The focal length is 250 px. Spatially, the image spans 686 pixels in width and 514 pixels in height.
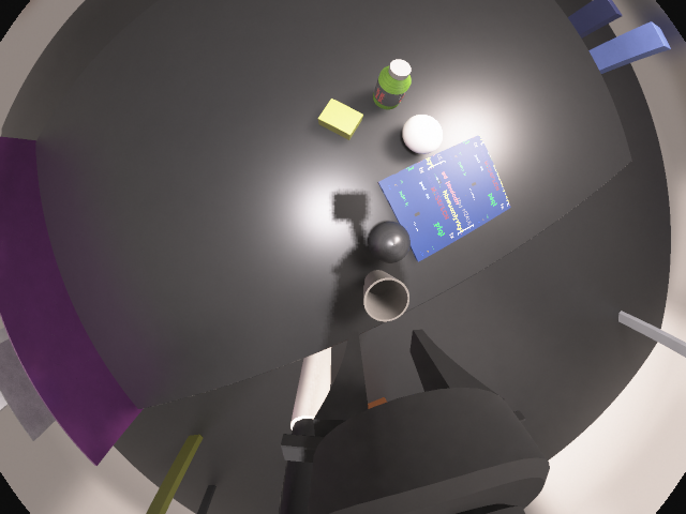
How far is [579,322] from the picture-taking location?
1.51 metres

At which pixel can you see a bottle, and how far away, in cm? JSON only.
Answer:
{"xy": [392, 85], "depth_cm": 29.9}

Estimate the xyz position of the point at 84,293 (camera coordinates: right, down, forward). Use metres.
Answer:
(-0.721, 0.103, 0.429)

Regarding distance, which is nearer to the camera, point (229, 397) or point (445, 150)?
point (445, 150)

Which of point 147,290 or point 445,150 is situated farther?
point 147,290

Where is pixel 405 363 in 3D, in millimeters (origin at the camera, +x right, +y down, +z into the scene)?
(402, 683, 1482)

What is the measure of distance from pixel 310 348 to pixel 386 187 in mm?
325

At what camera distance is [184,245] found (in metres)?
0.42

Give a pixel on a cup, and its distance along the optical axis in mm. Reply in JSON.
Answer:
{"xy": [385, 296], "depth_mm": 425}

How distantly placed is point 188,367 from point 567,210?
96.5 cm

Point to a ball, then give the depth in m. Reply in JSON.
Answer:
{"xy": [389, 242], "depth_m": 0.360}

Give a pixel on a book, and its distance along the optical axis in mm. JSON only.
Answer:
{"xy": [446, 196], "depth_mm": 404}

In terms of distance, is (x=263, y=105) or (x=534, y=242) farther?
(x=534, y=242)

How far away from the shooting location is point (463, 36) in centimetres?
34.7

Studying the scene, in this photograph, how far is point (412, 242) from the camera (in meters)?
0.42

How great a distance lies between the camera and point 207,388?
1.570 ft

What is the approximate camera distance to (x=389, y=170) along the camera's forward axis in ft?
1.32

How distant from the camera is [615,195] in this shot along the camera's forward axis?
4.270 ft

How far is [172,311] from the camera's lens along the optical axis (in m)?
0.44

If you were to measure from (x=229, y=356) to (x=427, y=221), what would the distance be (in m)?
0.47

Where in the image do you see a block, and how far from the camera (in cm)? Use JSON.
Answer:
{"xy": [340, 119], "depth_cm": 35.6}

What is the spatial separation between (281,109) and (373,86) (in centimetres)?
16.8
